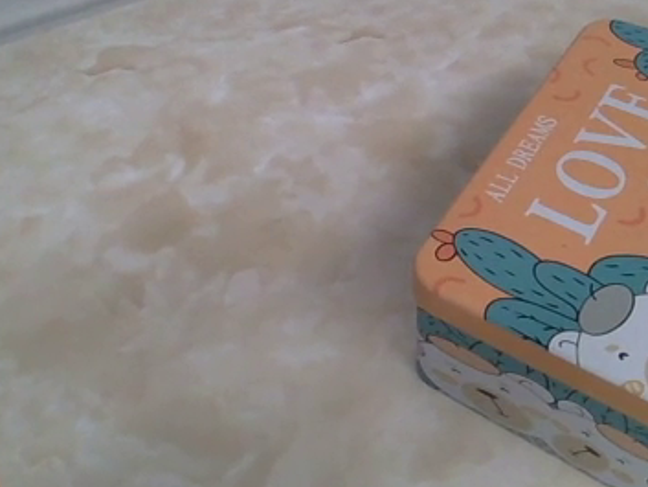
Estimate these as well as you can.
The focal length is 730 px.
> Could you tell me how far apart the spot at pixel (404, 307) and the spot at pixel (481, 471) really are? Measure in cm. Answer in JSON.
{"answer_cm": 7.9}
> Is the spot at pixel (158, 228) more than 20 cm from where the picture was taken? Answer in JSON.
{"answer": true}
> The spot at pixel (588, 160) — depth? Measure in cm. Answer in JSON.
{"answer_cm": 26.9}
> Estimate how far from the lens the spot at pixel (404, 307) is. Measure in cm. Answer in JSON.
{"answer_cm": 32.3}
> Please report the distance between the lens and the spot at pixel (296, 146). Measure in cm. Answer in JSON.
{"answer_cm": 39.1}
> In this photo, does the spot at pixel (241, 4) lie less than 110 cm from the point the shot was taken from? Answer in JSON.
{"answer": true}
